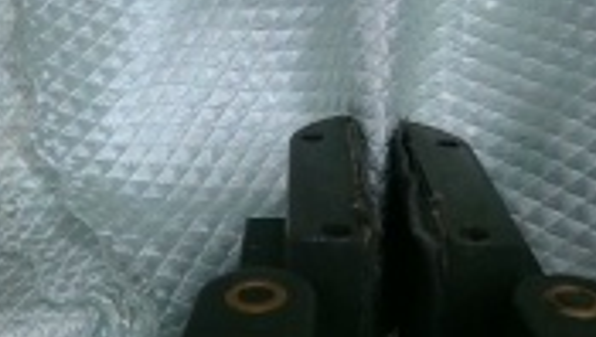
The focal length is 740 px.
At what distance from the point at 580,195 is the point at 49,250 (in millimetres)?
71

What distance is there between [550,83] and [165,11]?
0.054 m

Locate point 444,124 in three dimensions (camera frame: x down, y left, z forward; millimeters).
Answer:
(-6, -20, 102)

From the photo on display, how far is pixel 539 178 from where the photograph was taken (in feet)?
0.320

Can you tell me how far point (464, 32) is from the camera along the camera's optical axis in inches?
4.05

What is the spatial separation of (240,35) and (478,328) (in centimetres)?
5.3

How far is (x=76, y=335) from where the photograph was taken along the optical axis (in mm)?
99

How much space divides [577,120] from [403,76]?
0.024m

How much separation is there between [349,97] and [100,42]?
0.036 metres

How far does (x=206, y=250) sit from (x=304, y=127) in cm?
2.1

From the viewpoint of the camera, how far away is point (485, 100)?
0.101 metres

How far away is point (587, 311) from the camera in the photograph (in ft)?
0.216

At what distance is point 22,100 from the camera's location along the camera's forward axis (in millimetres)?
106

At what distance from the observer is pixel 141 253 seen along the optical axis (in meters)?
0.099

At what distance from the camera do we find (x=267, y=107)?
0.334 feet

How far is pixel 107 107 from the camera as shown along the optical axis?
103 millimetres

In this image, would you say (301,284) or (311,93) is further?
(311,93)

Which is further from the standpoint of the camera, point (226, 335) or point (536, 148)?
point (536, 148)

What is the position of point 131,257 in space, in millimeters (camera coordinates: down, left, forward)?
(12, 22, 99)

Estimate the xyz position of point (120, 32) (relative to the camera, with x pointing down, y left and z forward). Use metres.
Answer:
(-0.019, 0.025, 0.105)

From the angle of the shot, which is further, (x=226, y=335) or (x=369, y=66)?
(x=369, y=66)
